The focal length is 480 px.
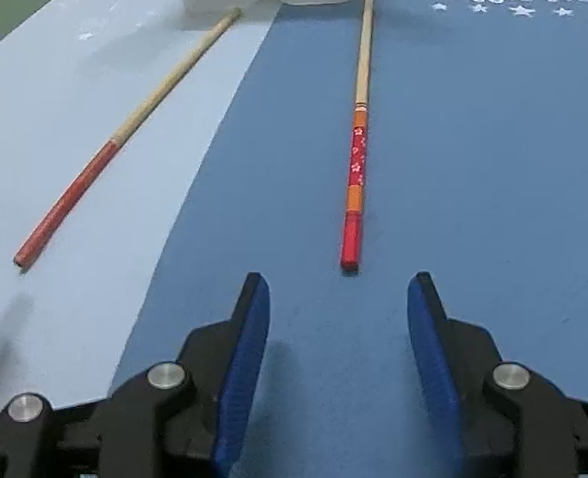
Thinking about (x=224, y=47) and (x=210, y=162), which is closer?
(x=210, y=162)

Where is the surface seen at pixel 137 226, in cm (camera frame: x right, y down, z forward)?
(-6.4, -0.4, 18.8)

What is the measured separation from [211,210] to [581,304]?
5.47 inches

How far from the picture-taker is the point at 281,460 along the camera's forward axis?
12.0 centimetres

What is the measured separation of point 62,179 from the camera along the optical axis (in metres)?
0.219

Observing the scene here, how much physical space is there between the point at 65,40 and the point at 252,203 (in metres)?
0.294

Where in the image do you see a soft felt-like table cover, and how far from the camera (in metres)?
(532, 169), 0.171 metres

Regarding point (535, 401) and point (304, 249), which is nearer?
point (535, 401)

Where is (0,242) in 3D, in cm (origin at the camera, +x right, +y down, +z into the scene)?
(-14.1, 0.6, 19.7)

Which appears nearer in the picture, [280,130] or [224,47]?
[280,130]

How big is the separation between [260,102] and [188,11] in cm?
16.4

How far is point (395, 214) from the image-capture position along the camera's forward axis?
0.555 ft

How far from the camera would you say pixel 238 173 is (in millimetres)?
198

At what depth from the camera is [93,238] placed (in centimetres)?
18.8

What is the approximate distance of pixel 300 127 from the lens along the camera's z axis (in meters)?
0.212

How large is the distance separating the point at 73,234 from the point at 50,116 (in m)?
0.121

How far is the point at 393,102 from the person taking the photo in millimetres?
214

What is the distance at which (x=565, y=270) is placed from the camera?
14.0cm
